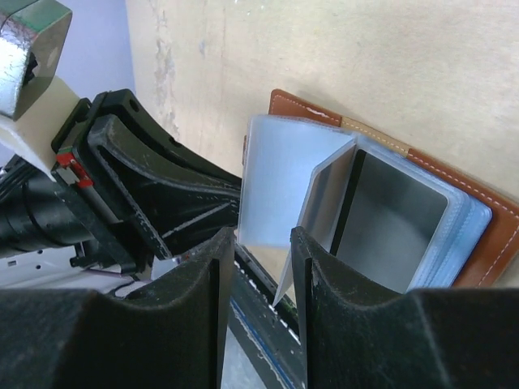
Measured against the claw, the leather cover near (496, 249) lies right.
